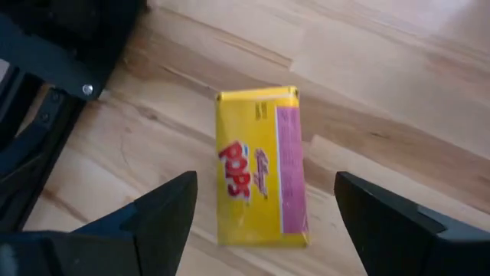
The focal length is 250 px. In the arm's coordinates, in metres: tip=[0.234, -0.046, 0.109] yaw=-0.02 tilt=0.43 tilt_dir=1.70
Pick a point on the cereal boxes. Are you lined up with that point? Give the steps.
Cereal boxes: at (260, 164)
Where the gripper would land: (269, 183)
Error right in the image: about -0.003 m
Error up in the image: about 0.008 m
Image right, in the arm's axes = (cos(yaw), sin(yaw)) = (cos(-0.02), sin(-0.02)) = (1.000, -0.020)
Image up, in the arm's axes = (-sin(yaw), cos(yaw)) = (0.020, 1.000)
Move = error right * image right + error up * image up = -0.003 * (1.000, -0.020) + 0.008 * (0.020, 1.000) = (-0.003, 0.008) m
Goal = tip + move = (0.234, -0.046) + (-0.003, 0.008) = (0.231, -0.038) m
Length of the move = sqrt((-0.003)^2 + 0.008^2) = 0.009 m
Lined up (within 0.02 m)? 0.009 < 0.02, so yes
